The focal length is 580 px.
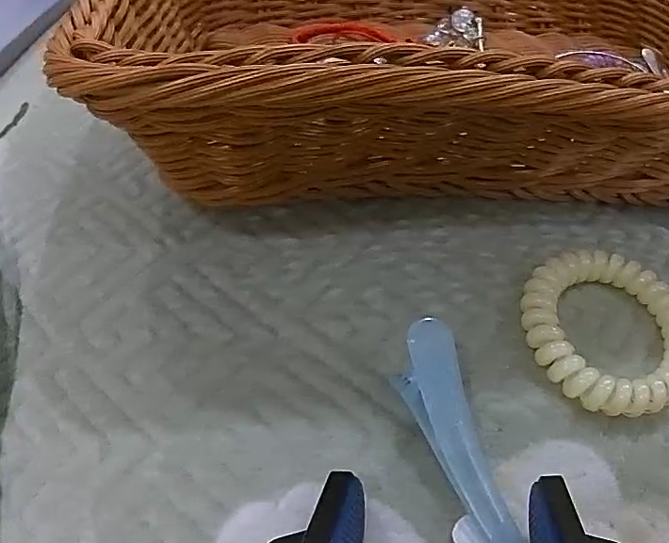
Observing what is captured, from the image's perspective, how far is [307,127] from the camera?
147 millimetres

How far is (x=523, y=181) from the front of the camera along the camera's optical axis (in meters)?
0.18

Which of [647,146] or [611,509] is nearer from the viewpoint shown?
[611,509]

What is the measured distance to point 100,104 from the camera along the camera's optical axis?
4.90 inches

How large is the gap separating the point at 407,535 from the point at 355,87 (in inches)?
3.87

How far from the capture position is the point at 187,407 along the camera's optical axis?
5.47 inches

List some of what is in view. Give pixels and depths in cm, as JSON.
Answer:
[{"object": "blue hair clip", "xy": [452, 449], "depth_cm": 12.7}, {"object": "wicker basket", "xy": [462, 138], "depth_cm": 16.1}, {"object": "quilt", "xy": [104, 374], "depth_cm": 14.5}]

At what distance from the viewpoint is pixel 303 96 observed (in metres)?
0.12

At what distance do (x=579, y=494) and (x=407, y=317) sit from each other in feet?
0.22

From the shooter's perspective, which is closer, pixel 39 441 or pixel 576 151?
pixel 39 441

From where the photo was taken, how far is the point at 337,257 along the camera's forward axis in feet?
0.57

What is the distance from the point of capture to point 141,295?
16.4 centimetres

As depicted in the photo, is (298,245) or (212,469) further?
(298,245)

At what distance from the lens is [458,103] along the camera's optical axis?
12.6cm

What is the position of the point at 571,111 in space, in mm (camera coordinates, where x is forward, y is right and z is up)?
(132, 57, 41)

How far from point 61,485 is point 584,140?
170mm

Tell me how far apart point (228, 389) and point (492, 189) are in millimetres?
106

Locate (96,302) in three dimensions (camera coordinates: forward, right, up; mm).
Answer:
(161, -70, -7)
